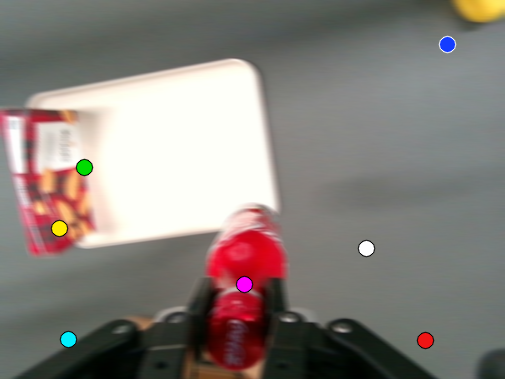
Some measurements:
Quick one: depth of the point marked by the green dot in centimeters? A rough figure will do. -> 50 cm
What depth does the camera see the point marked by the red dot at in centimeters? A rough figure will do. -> 55 cm
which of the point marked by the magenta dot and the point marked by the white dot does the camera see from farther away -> The point marked by the white dot
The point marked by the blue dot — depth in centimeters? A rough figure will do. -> 44 cm
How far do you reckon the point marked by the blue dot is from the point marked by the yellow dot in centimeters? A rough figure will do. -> 63 cm
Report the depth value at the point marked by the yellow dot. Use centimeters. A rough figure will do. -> 45 cm
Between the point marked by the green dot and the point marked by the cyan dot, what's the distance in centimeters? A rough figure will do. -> 34 cm
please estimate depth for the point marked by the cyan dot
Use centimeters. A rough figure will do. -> 57 cm
